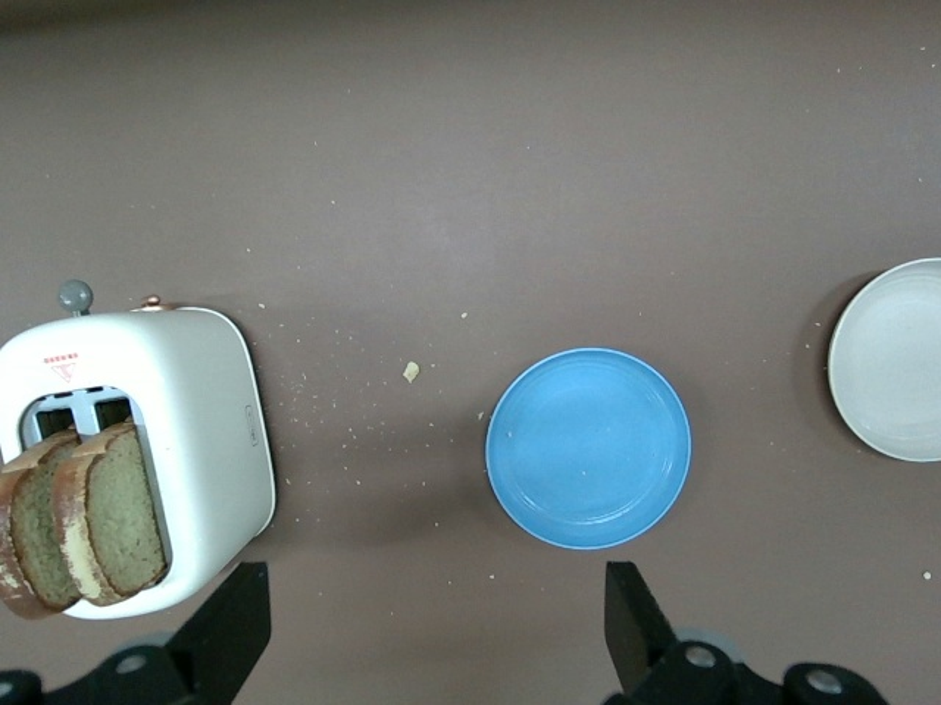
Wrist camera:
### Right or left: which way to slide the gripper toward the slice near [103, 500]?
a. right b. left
b

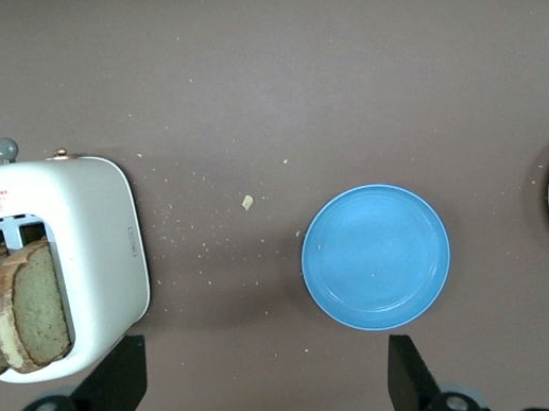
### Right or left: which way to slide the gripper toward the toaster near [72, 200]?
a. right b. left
b

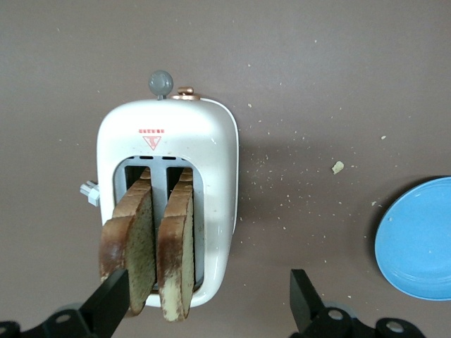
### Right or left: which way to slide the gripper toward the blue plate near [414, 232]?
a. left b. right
b

